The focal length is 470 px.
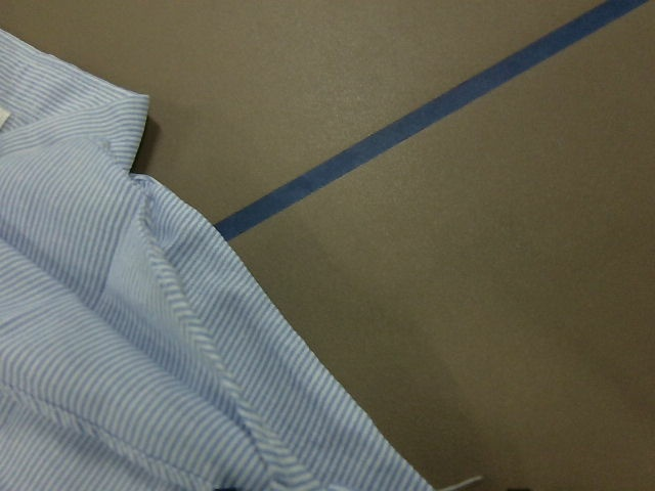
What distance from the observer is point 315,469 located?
6.13 inches

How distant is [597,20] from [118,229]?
0.217 meters

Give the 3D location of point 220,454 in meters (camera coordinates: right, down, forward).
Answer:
(-0.034, 0.066, 0.148)

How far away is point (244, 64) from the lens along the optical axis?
0.225 meters

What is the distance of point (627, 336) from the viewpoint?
156 millimetres

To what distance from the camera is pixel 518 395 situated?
156mm

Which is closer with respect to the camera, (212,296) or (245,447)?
(245,447)

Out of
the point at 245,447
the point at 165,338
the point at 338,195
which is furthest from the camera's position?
the point at 338,195

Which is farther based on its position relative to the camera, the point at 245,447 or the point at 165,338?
the point at 165,338

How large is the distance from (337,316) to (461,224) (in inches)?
2.29

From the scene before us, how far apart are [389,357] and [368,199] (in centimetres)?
6.2

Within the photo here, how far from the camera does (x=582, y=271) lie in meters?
0.166

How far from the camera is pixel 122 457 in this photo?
0.513 feet

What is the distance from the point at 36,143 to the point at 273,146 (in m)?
0.113

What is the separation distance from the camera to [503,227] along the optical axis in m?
0.176

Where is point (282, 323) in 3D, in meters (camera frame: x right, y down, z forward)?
(-0.017, 0.029, 0.174)

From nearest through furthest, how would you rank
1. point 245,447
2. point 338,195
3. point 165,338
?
point 245,447 < point 165,338 < point 338,195

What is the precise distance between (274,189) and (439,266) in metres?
0.075

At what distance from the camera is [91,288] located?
0.608 ft

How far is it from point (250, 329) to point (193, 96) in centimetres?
11.8

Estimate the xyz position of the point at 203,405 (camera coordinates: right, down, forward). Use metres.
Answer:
(-0.041, 0.053, 0.155)

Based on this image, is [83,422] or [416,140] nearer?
[83,422]

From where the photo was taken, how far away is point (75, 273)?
0.187 m
